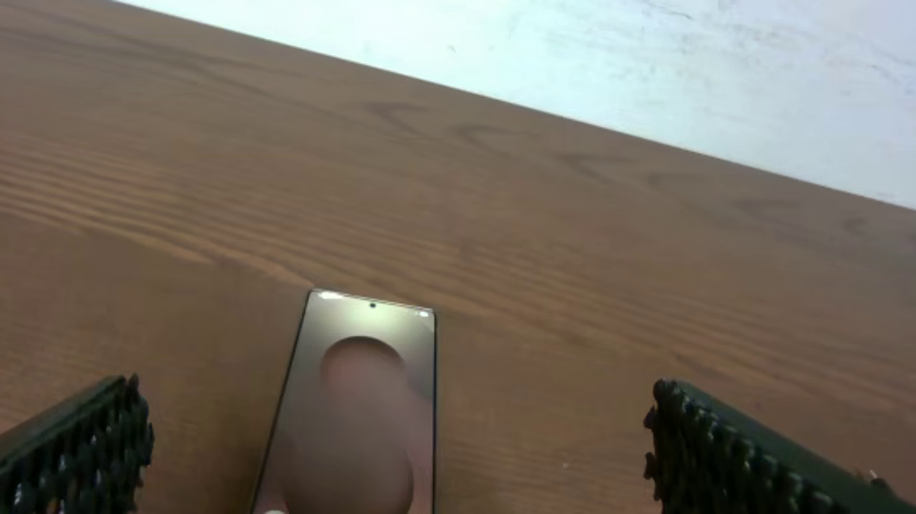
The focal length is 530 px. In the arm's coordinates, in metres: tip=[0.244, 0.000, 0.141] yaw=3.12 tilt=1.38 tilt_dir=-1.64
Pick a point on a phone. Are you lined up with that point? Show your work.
Phone: pixel (366, 367)
Where the gripper would land if it went straight down: below the image
Error right in the image ≈ 0.014 m
Error up in the image ≈ 0.125 m
Image right, in the arm's axes = (cos(yaw), sin(yaw)) = (cos(3.12), sin(3.12)) = (-1.000, 0.022)
Image up, in the arm's axes = (-sin(yaw), cos(yaw)) = (-0.022, -1.000)
Move = error right × image right + error up × image up = 0.014 × (-1.000, 0.022) + 0.125 × (-0.022, -1.000) = (-0.017, -0.125) m
Goal = tip + move = (0.244, 0.000) + (-0.017, -0.125) = (0.227, -0.125) m
Length of the move = √((-0.017)² + (-0.125)²) = 0.126 m
Lined up (within 0.02 m)? 0.126 ≥ 0.02, so no
